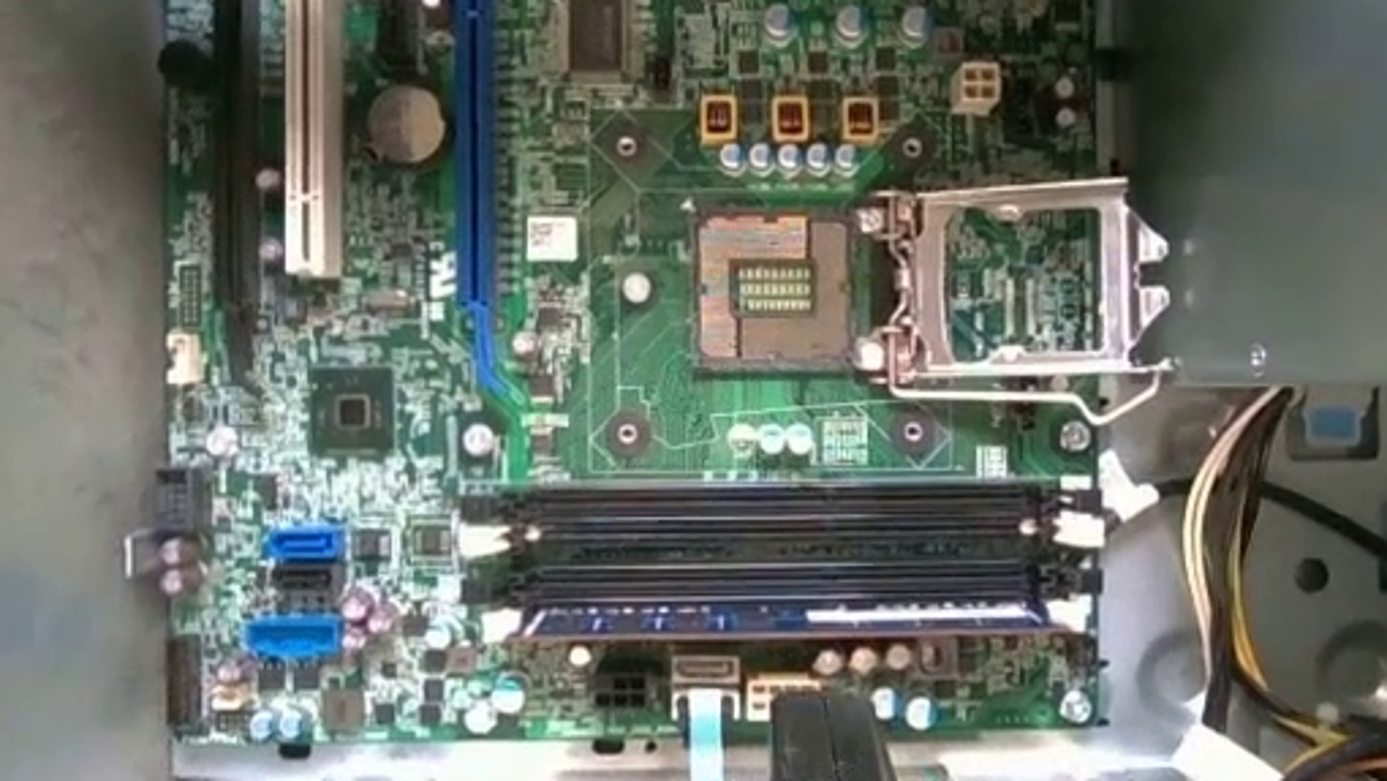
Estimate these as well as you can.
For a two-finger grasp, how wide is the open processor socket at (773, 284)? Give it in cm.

~4.0 cm.

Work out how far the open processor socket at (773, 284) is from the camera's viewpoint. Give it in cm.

~28.3 cm.

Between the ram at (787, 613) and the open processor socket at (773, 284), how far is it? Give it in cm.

~8.5 cm.

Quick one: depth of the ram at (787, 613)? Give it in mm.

~269 mm.

